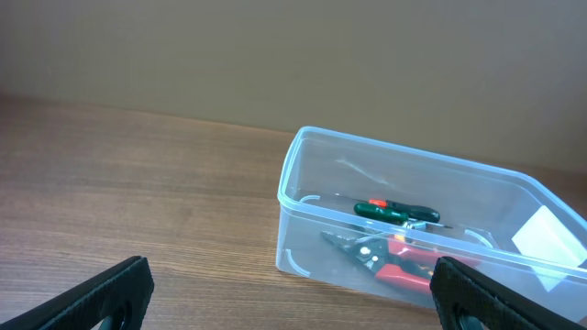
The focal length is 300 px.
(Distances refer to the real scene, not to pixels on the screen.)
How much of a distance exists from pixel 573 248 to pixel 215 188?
422mm

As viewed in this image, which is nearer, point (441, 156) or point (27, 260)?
point (27, 260)

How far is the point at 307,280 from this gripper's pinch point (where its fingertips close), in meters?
0.23

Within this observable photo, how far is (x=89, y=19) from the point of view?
51.9cm

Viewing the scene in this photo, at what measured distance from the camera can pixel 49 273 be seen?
263 mm

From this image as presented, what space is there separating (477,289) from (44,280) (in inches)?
12.88

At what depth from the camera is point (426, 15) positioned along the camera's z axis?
1.720 feet

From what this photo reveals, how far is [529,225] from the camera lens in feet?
1.21

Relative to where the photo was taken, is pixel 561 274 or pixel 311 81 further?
pixel 311 81

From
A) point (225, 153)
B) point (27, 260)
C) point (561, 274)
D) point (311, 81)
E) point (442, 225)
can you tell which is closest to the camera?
point (561, 274)

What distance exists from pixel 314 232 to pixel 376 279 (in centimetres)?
8.6

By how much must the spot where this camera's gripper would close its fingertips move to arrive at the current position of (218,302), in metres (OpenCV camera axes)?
(-0.067, 0.089, 0.171)

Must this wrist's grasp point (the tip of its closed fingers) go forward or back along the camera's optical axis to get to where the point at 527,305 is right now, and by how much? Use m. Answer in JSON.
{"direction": "back", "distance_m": 0.033}

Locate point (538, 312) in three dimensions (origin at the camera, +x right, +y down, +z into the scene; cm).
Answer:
(5.0, 3.0, 6.0)

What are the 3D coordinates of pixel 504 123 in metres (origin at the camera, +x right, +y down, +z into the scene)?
(0.456, -0.093, 0.638)

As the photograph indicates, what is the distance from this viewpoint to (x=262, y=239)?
343mm

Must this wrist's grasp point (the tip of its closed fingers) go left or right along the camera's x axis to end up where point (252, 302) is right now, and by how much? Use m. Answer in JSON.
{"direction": "left", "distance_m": 0.037}

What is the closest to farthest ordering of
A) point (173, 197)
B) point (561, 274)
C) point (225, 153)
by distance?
point (561, 274) → point (173, 197) → point (225, 153)

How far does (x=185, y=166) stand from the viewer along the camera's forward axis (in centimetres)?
45.1

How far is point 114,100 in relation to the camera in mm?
591

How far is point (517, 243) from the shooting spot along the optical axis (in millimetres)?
380

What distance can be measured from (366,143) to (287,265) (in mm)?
190

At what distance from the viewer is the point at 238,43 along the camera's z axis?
543 millimetres

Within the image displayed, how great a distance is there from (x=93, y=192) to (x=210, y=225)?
0.15 m

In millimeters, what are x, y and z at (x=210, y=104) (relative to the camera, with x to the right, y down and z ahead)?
(-168, -125, 600)

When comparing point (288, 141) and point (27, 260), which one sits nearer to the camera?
point (27, 260)

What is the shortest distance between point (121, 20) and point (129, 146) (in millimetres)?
233
